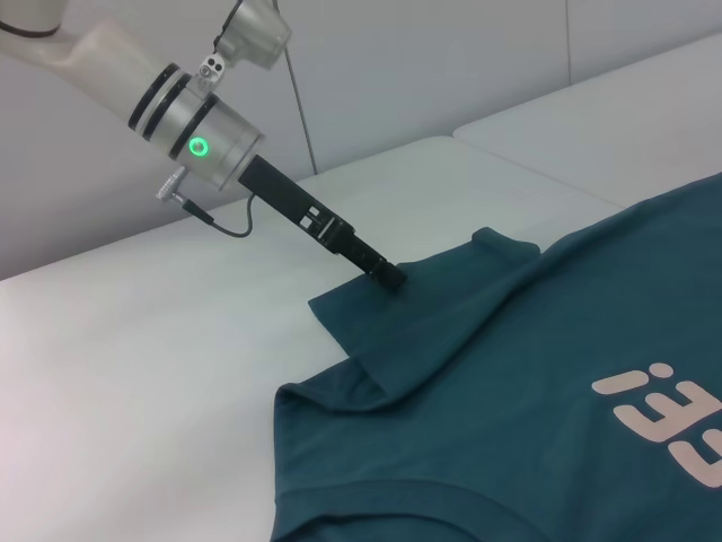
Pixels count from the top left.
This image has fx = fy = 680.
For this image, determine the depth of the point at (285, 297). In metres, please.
0.605 m

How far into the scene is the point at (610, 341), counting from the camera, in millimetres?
453 mm

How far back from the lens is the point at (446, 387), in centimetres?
44.7 cm

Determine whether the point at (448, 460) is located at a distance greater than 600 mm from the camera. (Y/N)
N

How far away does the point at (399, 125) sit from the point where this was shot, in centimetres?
89.7 cm

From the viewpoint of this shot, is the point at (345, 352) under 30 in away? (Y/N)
Y

